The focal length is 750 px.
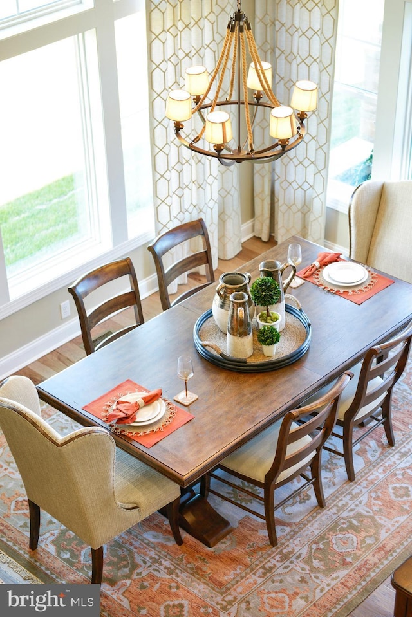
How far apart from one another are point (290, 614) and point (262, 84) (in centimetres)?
221

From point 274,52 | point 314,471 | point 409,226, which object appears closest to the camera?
point 314,471

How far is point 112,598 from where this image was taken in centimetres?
327

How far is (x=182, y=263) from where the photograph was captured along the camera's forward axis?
13.9 ft

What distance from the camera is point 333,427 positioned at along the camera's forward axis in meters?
3.46

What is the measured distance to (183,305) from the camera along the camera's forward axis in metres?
3.96

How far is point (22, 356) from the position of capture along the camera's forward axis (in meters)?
4.74

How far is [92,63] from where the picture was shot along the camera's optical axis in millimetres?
4469

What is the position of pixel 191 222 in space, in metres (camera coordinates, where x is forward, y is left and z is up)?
(4.28, 0.08, 0.49)

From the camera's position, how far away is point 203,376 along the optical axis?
346 cm

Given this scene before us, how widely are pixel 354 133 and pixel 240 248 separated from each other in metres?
1.23

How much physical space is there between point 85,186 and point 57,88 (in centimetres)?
67

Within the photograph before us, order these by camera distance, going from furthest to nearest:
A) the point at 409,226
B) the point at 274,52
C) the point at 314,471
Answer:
the point at 274,52 → the point at 409,226 → the point at 314,471

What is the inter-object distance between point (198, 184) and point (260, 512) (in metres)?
2.47

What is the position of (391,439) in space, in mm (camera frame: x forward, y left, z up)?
(4023, -988, -697)

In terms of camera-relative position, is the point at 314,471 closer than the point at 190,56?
Yes

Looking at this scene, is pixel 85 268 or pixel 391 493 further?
pixel 85 268

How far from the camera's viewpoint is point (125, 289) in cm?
535

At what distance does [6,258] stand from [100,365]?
1386 mm

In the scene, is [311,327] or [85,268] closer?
[311,327]

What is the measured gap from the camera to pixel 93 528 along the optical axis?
3.03 m

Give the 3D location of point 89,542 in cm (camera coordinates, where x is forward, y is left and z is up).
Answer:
(310, 48, -96)

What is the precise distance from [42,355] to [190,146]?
7.56 feet
